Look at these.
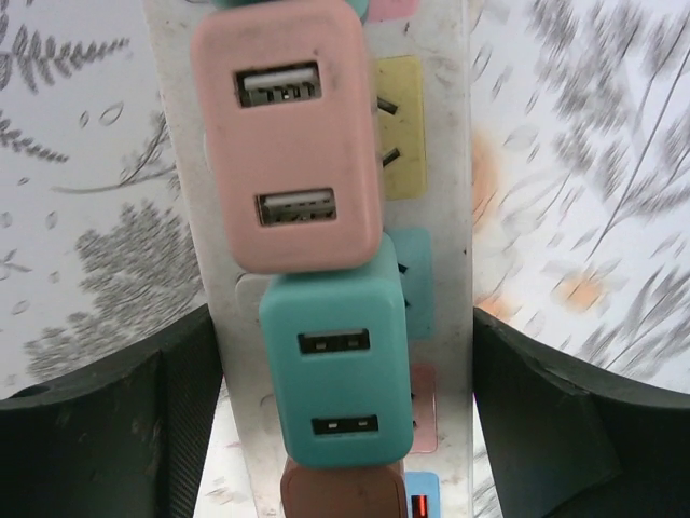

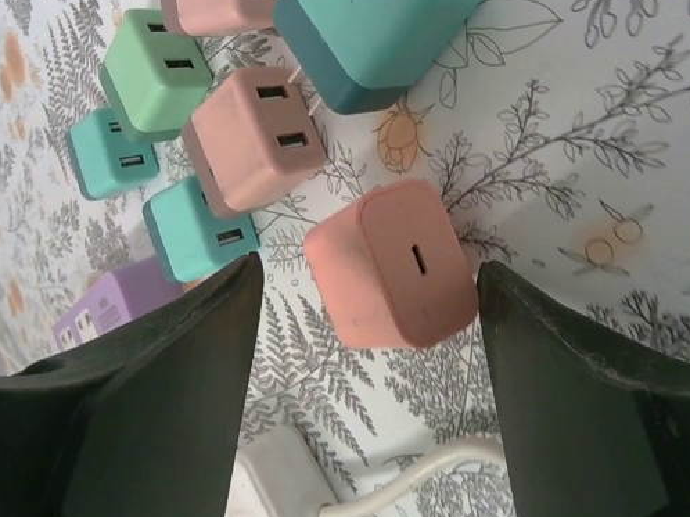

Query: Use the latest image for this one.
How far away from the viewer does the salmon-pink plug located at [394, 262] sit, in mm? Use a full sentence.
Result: The range from the camera to the salmon-pink plug located at [394, 262] is 133mm.
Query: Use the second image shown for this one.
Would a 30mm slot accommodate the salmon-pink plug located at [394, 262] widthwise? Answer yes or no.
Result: no
